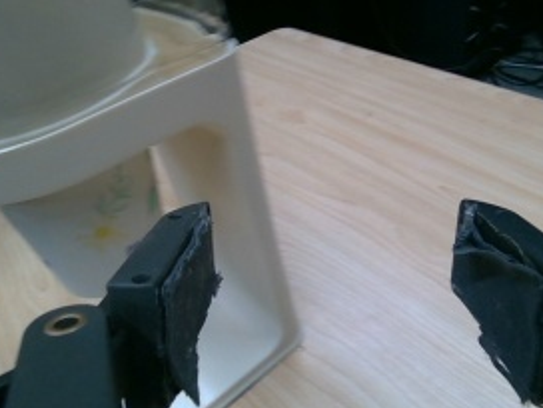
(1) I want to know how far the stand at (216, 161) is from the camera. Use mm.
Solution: 187 millimetres, roughly.
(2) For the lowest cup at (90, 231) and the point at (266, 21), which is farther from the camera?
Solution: The point at (266, 21) is the more distant one.
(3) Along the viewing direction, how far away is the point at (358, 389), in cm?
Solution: Its depth is about 24 centimetres.
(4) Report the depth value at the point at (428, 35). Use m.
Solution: It's about 1.63 metres away.
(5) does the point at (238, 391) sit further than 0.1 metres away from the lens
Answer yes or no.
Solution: yes
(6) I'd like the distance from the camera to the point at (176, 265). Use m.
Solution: It's 0.08 metres away.
